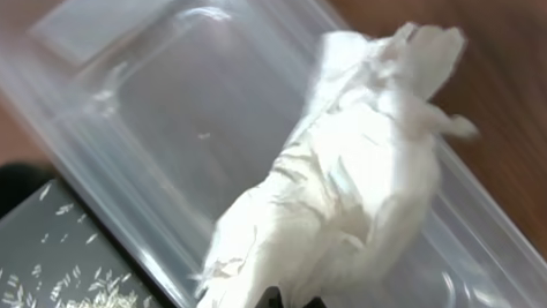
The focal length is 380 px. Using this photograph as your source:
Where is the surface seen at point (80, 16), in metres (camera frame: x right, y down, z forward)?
(-0.141, -0.100, 0.282)

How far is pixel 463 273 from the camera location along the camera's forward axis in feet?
0.842

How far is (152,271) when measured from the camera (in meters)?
0.258

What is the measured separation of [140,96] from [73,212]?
0.094 m

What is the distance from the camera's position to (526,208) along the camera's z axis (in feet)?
0.878

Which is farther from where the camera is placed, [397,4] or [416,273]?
[397,4]

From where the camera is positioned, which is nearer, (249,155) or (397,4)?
(249,155)

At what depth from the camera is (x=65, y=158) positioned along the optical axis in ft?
0.880

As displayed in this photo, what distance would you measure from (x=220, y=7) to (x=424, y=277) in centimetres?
24.3

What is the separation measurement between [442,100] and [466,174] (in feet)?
0.190

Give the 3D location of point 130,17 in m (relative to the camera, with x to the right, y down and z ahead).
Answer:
(-0.103, -0.098, 0.280)

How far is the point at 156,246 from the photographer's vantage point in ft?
0.853

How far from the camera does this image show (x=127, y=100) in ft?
0.895

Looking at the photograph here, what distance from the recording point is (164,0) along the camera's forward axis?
280 mm

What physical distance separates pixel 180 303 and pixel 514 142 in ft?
0.884

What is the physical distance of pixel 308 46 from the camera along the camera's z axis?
280mm

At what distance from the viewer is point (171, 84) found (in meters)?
0.274

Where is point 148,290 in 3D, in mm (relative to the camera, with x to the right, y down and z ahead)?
(-86, 94, 255)

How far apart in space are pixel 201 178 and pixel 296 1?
14.9 cm

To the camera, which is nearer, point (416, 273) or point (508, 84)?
point (416, 273)

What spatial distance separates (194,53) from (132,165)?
0.091 meters
